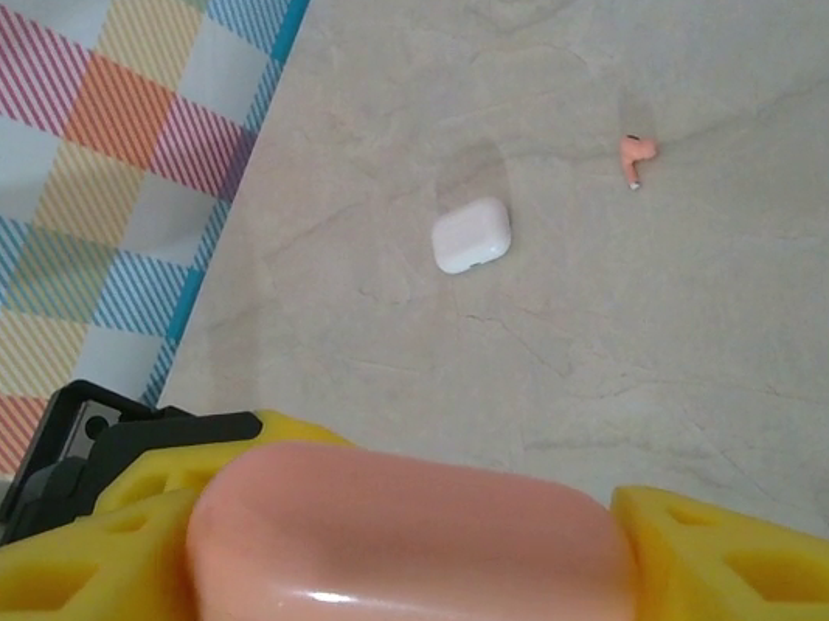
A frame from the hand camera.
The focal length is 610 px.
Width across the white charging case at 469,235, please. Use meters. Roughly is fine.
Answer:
~0.06 m
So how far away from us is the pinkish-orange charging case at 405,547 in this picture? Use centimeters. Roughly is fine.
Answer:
~7 cm
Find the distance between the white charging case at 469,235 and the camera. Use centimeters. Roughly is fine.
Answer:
~42 cm
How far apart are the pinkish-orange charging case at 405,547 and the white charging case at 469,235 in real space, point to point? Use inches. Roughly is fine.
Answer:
~14 in
